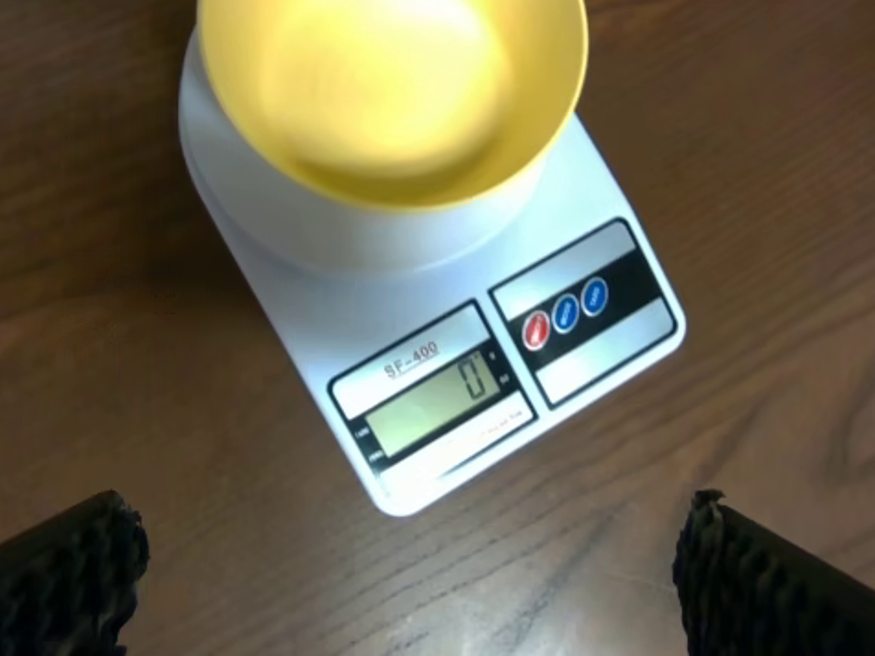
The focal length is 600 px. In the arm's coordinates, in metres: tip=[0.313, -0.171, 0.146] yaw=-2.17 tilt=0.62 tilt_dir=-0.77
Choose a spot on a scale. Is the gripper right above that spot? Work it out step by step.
Scale: at (453, 353)
Going straight down, the gripper lands at: (372, 469)
Offset right in the image ~ 0.030 m
Offset up in the image ~ 0.045 m
Image right, in the arm's axes = (cos(yaw), sin(yaw)) = (cos(-2.17), sin(-2.17)) = (-0.564, -0.826)
Image up, in the arm's axes = (-sin(yaw), cos(yaw)) = (0.826, -0.564)
Move = offset right * image right + offset up * image up = 0.030 * (-0.564, -0.826) + 0.045 * (0.826, -0.564) = (0.020, -0.050) m
Goal = tip + move = (0.313, -0.171) + (0.020, -0.050) = (0.333, -0.221) m
Distance to move = sqrt(0.020**2 + (-0.050)**2) = 0.054 m
Lined up (within 0.02 m)? 0.054 >= 0.02, so no
